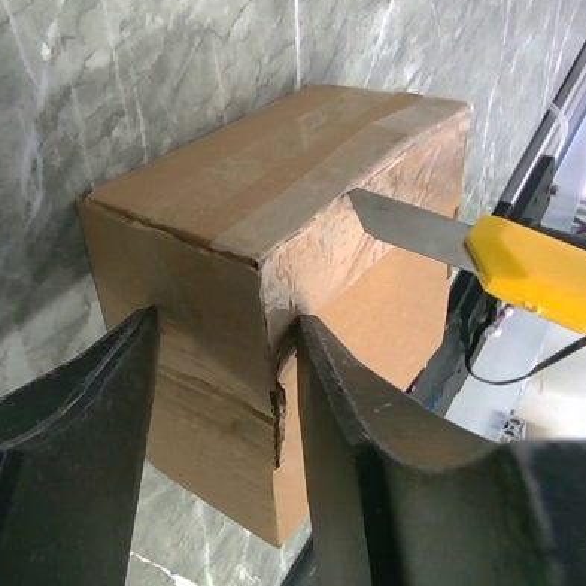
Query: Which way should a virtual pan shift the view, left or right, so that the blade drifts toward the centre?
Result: right
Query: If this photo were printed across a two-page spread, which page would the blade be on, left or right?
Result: right
